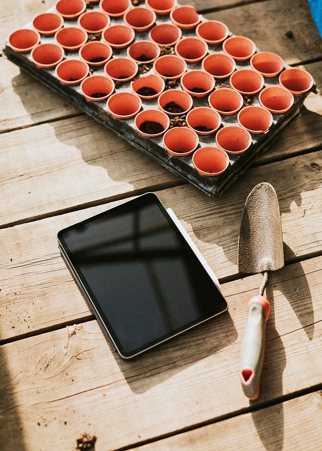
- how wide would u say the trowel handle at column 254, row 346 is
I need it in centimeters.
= 3.3
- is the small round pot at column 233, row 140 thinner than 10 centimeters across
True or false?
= true
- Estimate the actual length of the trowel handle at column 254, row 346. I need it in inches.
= 5.8
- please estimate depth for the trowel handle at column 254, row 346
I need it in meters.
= 0.894
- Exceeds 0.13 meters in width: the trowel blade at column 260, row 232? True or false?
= false
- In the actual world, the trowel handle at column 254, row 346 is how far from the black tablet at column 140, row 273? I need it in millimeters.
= 207
